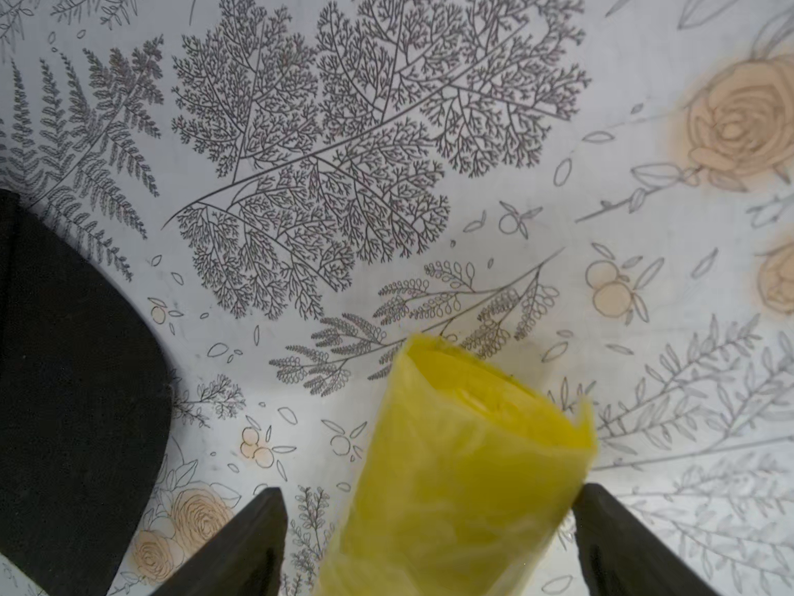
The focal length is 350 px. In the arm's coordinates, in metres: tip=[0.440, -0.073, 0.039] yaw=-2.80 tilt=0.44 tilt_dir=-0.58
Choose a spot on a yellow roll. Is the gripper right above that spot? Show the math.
Yellow roll: pixel (465, 474)
Going straight down, the gripper lands at: (426, 499)
Gap right in the image ~ 0.013 m
Gap up in the image ~ 0.020 m
Image right, in the arm's axes = (cos(yaw), sin(yaw)) = (cos(-2.80), sin(-2.80)) = (-0.942, -0.335)
Image up, in the arm's axes = (-sin(yaw), cos(yaw)) = (0.335, -0.942)
Move = gap right * image right + gap up * image up = 0.013 * (-0.942, -0.335) + 0.020 * (0.335, -0.942) = (-0.006, -0.023) m
Goal = tip + move = (0.440, -0.073) + (-0.006, -0.023) = (0.434, -0.096) m
Distance to move = sqrt((-0.006)**2 + (-0.023)**2) = 0.024 m
Lined up (within 0.02 m)? 0.024 >= 0.02, so no
